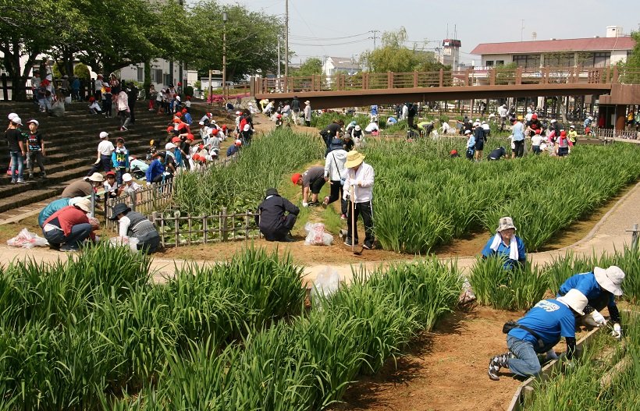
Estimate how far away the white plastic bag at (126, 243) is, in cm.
972.7
